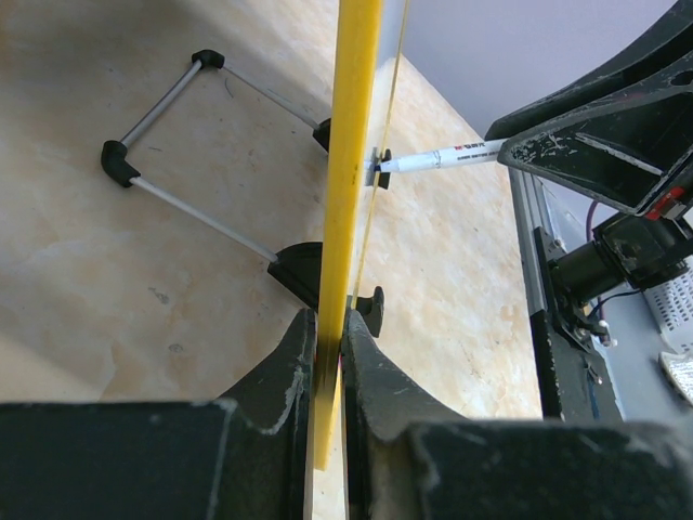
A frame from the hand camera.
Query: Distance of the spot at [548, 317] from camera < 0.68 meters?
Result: Yes
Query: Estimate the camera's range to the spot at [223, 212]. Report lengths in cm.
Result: Roughly 26.2 centimeters.
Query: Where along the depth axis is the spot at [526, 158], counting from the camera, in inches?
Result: Estimated at 9.1 inches.
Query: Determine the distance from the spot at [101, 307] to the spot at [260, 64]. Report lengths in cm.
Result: About 26.6 centimeters, straight-line.
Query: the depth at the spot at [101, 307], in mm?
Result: Maybe 185 millimeters.
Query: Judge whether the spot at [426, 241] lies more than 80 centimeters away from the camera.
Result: No
